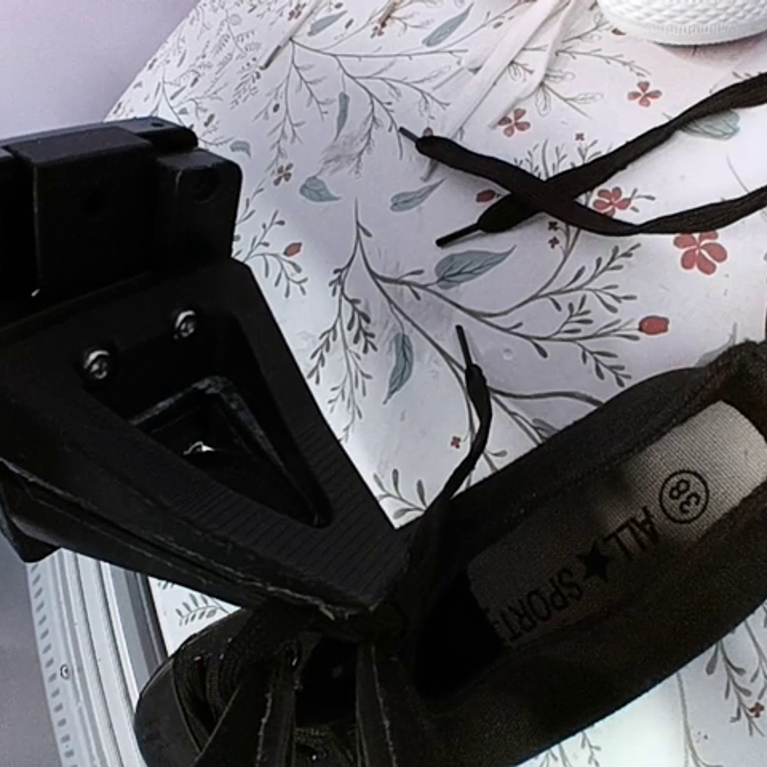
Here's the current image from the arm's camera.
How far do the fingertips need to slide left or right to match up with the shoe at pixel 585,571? 6.7 centimetres right.
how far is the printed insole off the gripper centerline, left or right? Best guess: 7.1 centimetres right.
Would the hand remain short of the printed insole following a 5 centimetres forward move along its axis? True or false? False.
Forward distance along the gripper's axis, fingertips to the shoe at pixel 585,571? 2.7 centimetres more.
